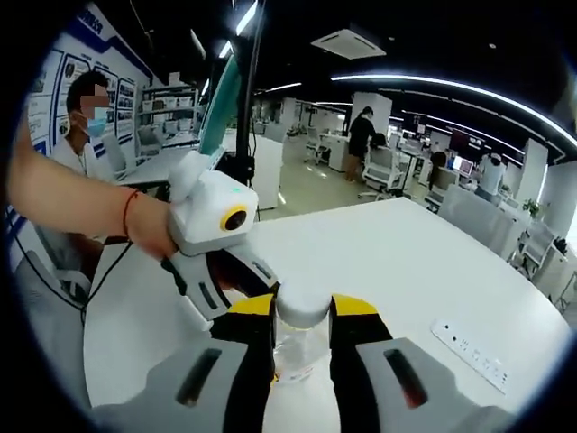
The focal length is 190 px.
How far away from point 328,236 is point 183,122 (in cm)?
445.6

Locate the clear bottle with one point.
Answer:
(293,365)

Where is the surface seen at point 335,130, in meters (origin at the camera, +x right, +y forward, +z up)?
(1.034, 4.959, 2.234)

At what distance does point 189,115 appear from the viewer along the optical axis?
3.511m

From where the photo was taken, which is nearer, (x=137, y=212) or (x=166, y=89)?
(x=137, y=212)

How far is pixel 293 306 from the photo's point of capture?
0.095 meters

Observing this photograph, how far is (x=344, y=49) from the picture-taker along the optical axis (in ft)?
7.452

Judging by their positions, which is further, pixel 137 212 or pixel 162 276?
pixel 162 276

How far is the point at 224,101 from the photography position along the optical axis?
1.201 feet

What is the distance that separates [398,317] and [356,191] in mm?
3116

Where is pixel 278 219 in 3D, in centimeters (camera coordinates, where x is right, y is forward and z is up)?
(-5.7, 51.5, -2.7)

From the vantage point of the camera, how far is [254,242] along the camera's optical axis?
413mm

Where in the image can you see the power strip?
(473, 354)

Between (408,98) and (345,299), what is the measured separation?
20.132 feet

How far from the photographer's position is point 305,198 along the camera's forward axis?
263.1 cm

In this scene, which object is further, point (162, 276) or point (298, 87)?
point (298, 87)

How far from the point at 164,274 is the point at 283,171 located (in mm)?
3475

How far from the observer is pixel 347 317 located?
0.265 ft

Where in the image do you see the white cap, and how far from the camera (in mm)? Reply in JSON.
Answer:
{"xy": [302, 307], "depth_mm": 94}

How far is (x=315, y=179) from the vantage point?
3478mm
